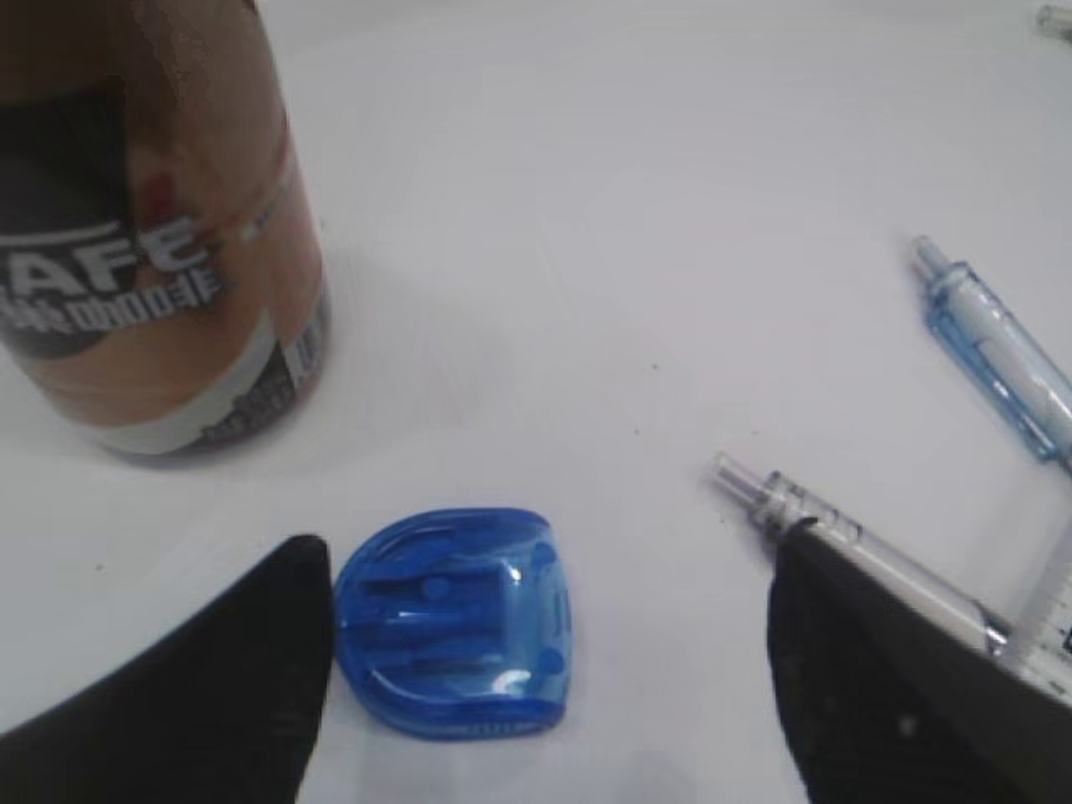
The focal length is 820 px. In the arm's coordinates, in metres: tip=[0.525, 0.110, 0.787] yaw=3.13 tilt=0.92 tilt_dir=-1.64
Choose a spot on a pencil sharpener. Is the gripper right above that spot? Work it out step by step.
Pencil sharpener: pixel (453, 620)
Where the gripper would land: (540, 630)
Gap right in the picture ≈ -0.015 m
Gap up in the picture ≈ 0.001 m
Picture right, in the arm's axes = (cos(yaw), sin(yaw)) = (cos(3.13), sin(3.13)) = (-1.000, 0.012)
Picture up, in the arm's axes = (-sin(yaw), cos(yaw)) = (-0.012, -1.000)
Move = gap right × picture right + gap up × picture up = -0.015 × (-1.000, 0.012) + 0.001 × (-0.012, -1.000) = (0.015, -0.001) m
Target = tip + move = (0.525, 0.110) + (0.015, -0.001) = (0.540, 0.109) m
Distance to move = √(0.015² + (-0.001)²) = 0.015 m
Lined up (within 0.02 m)? 0.015 < 0.02, so yes
